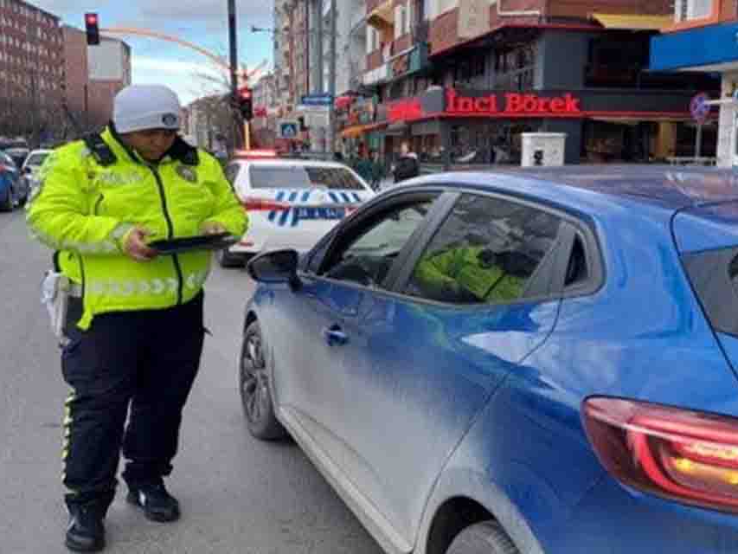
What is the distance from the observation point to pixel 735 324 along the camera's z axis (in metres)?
2.05

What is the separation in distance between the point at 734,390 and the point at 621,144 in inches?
1226

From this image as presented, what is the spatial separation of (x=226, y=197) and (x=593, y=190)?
5.60 feet

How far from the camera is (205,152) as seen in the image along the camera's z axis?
397 cm

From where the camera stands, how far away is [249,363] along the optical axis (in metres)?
5.11

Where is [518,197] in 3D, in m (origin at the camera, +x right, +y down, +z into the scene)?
(0.45, -0.24, 2.89)

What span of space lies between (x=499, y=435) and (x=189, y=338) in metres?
1.86

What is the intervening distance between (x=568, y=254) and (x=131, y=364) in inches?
72.0

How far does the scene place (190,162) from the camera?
148 inches

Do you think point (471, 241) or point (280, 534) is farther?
point (280, 534)

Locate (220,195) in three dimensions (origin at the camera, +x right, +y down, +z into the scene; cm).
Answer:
(-60, -33, 389)

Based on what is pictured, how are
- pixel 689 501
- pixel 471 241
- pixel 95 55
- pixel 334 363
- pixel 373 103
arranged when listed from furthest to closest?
1. pixel 373 103
2. pixel 95 55
3. pixel 334 363
4. pixel 471 241
5. pixel 689 501

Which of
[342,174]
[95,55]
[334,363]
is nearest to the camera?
[334,363]

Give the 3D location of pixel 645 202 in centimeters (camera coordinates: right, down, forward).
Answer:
(71, -19, 250)

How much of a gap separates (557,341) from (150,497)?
2.32m

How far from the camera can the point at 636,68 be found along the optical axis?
3136 centimetres

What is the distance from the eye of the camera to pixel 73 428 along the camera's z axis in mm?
3602

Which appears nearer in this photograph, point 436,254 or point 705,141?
point 436,254

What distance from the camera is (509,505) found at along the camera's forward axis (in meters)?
2.25

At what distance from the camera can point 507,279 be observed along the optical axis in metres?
2.76

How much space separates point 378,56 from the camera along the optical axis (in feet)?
166

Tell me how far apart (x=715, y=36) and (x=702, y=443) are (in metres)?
18.9
